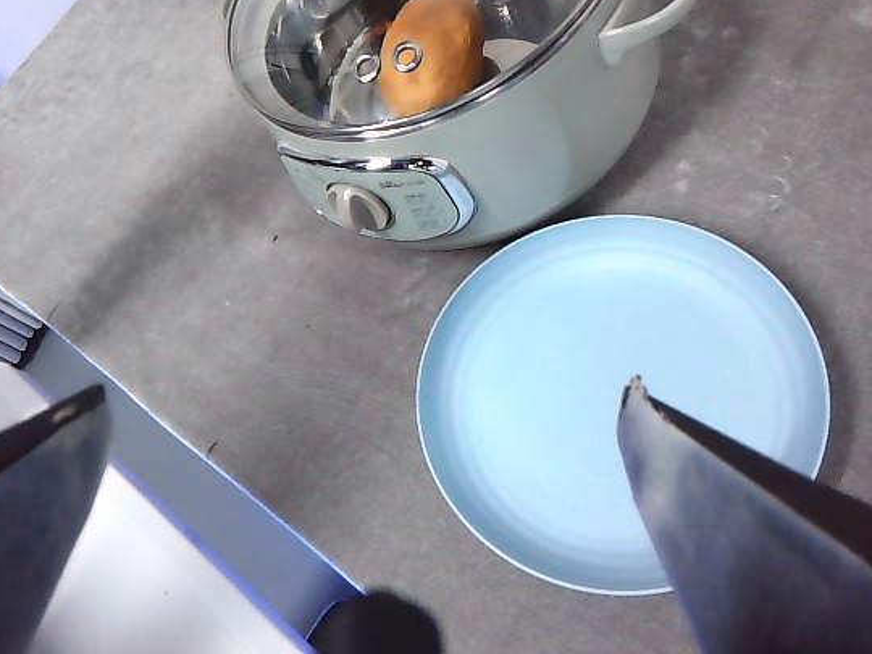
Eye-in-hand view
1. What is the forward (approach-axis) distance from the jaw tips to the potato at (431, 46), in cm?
About 33 centimeters.
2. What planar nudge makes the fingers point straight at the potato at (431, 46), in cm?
The move is 4 centimeters right and 4 centimeters up.
